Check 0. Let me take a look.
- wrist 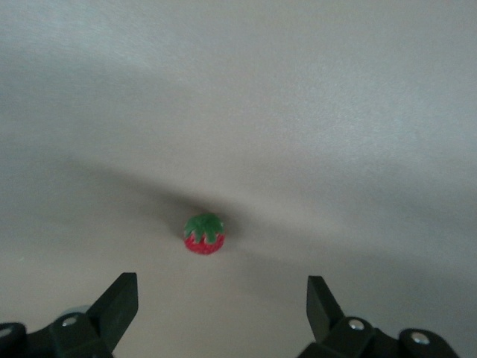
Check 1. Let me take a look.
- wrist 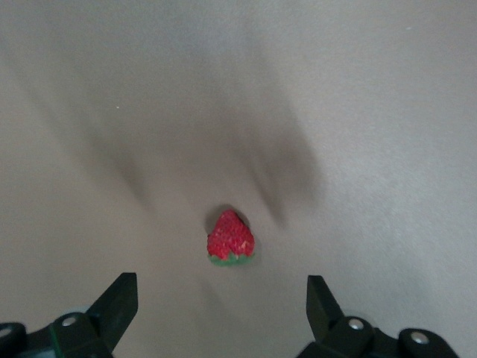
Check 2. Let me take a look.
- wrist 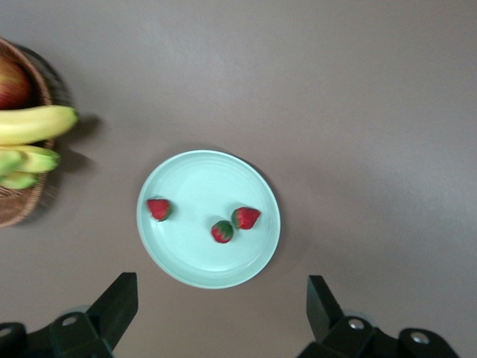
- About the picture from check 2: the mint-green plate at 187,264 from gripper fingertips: 11 inches.
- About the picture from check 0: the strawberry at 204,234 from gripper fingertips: 2 inches.
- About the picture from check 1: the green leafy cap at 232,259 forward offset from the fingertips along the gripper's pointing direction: 1 inch.
